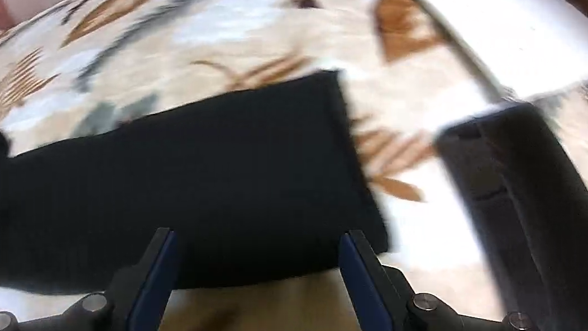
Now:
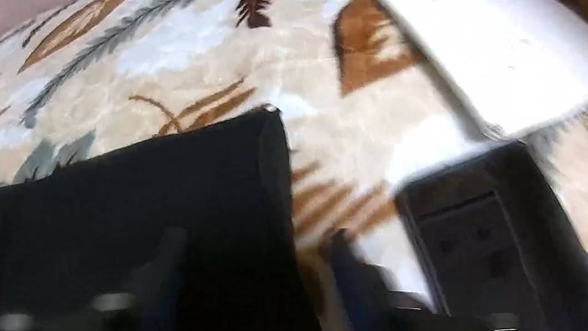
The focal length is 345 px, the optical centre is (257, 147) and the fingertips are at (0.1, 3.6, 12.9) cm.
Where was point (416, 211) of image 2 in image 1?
[452, 151]
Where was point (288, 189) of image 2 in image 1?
[348, 133]
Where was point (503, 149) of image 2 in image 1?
[517, 109]
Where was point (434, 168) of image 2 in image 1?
[464, 119]
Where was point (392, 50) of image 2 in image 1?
[424, 31]
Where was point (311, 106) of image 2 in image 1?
[360, 71]
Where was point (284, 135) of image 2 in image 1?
[341, 92]
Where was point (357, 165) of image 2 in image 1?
[400, 117]
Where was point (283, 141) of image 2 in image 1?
[341, 96]
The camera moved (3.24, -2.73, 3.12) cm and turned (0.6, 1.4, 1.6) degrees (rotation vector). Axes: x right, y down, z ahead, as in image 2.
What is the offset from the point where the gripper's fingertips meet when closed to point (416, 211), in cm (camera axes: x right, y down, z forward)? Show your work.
Same point in image 1: (452, 151)
Lens distortion: too large to triangulate
Estimated depth ≈ 13.8 cm
Right of the camera ≈ 7.0 cm
Down from the camera ≈ 2.8 cm
From the fingertips = (right, down, depth) - fingertips = (7.0, 2.8, 13.8) - (0.1, 3.6, 12.9) = (6.9, -0.8, 0.9) cm
Between the fingers? no
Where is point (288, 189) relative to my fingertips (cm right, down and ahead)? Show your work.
Same point in image 1: (348, 133)
Lens distortion: small
Without the rotation = (348, 133) rotated by (-0.6, -1.4, -1.6) degrees = (339, 134)
Shift in y = 134 - 189 = -55 px
Pixels from centre = 134 - 147 = -13 px
Depth = (focal length * move down - pixels from centre * move ahead) / shift = (345 * (-2.73) - (-13) * 3.12) / (-55) = (-941.85 - (-40.56)) / (-55) = -901.29 / (-55) = 16.4 cm
Right of the camera = (x - centre x) * depth / focal length = (288 - 257) * 16.4 / 345 = 1.5 cm
Down from the camera = (y - centre y) * depth / focal length = (189 - 147) * 16.4 / 345 = 2.0 cm
From the fingertips = (right, down, depth) - fingertips = (1.5, 2.0, 16.4) - (0.1, 3.6, 12.9) = (1.4, -1.6, 3.5) cm
Between the fingers? no
